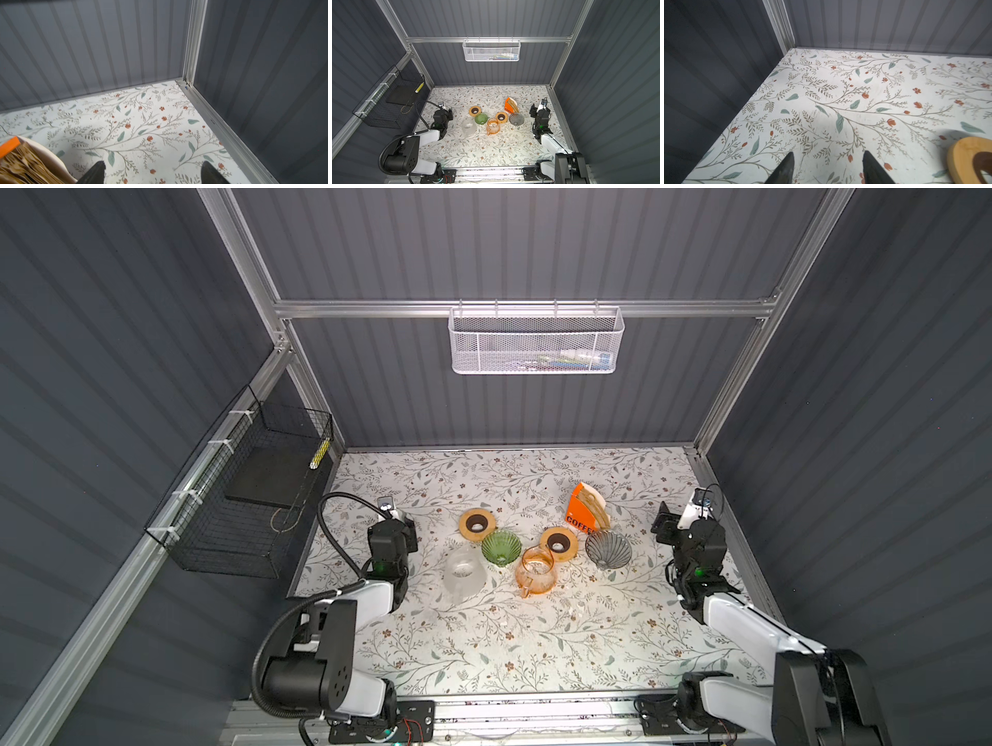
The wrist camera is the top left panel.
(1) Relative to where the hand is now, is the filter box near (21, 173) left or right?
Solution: Left
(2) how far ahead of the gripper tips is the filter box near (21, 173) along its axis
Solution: About 5.0 centimetres
